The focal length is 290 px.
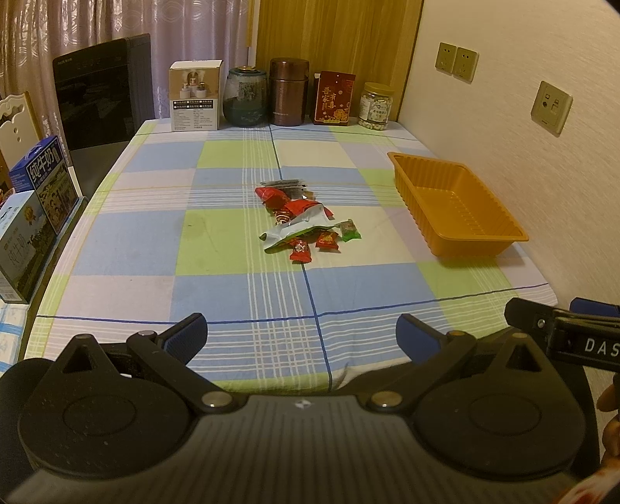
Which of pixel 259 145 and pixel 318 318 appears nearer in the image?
pixel 318 318

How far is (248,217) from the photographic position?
1.523 feet

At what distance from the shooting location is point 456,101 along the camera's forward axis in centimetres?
63.5

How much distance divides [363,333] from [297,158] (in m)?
0.44

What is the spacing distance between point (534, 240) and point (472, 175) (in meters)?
0.20

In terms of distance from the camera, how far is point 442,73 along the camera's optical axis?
661mm

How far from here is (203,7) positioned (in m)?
1.05

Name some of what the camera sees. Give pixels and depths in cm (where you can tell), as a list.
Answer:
- red box [333, 98]: 75.2 cm
- blue milk carton [44, 178]

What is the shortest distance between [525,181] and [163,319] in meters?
0.69

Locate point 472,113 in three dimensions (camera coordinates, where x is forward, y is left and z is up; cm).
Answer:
(59.1, -41.3, 34.6)

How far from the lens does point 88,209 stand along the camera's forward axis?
0.43 meters

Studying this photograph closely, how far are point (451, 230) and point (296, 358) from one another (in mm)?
382

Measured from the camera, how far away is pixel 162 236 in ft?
1.33

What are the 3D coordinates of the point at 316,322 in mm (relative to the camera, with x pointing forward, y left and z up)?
(338, -8, -83)

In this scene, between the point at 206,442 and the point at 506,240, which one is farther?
the point at 506,240

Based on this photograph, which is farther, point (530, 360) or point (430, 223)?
point (430, 223)

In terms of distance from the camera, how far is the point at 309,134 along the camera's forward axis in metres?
0.75

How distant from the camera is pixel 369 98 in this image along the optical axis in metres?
0.78
